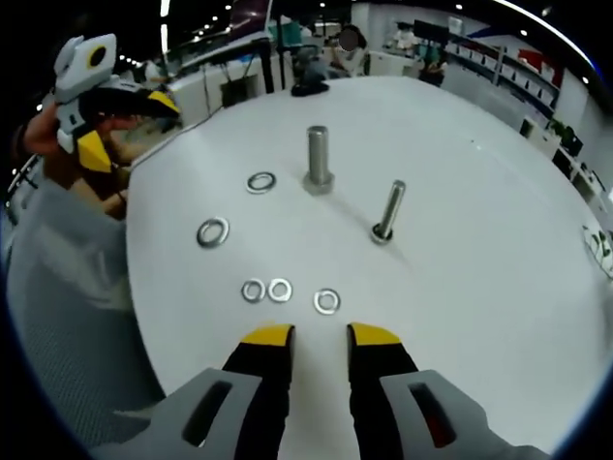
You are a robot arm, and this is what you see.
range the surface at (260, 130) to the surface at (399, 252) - 29.4 cm
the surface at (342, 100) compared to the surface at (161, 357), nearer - the surface at (161, 357)
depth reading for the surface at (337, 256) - 16.4 cm
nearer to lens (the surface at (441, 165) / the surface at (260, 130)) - the surface at (441, 165)
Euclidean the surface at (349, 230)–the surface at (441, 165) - 19.0 cm
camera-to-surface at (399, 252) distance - 16.1 cm
